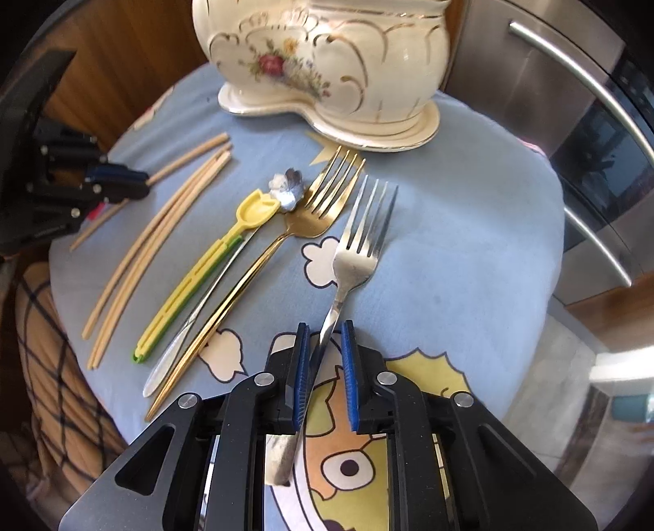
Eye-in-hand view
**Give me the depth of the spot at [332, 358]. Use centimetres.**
12.4 cm

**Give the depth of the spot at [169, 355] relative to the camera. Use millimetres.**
125 mm

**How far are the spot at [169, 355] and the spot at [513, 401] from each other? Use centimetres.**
21.6 cm

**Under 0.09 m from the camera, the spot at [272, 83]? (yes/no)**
no

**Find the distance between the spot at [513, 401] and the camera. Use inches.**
4.3 in

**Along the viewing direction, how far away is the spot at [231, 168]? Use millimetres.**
164 mm

